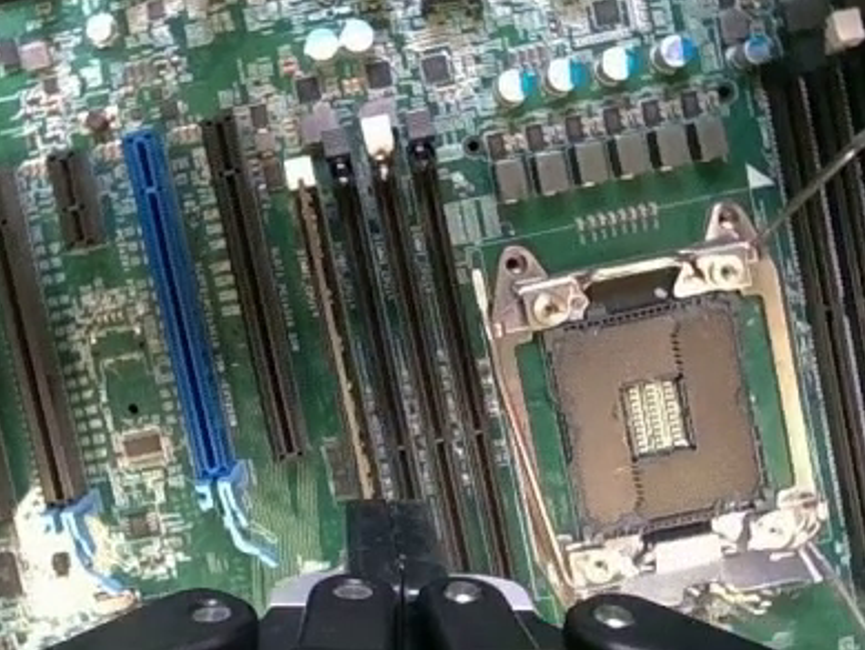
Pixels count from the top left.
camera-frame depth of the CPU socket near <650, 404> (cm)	22.8
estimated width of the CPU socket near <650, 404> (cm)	7.6
